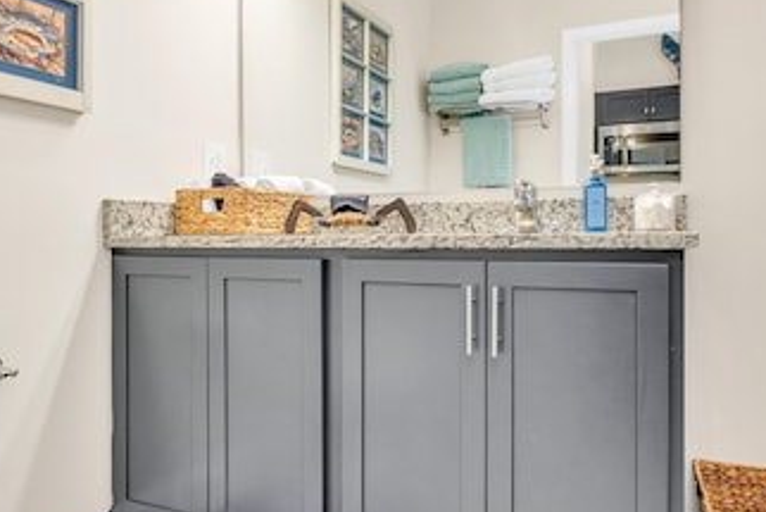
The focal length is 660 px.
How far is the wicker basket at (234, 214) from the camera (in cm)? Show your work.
Endpoints: (173, 203), (312, 203)
Real size ≈ 39.9 cm
Apparent size = 312 - 173 = 139 px
Depth = focal length * real size / apparent size = 660 * 39.9 / 139 = 189.5 cm
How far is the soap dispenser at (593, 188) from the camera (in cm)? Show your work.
Endpoints: (595, 154), (594, 233)
Real size ≈ 19.8 cm
Apparent size = sqrt((595 - 594)^2 + (233 - 154)^2) = 79 px
Depth = focal length * real size / apparent size = 660 * 19.8 / 79 = 165.4 cm
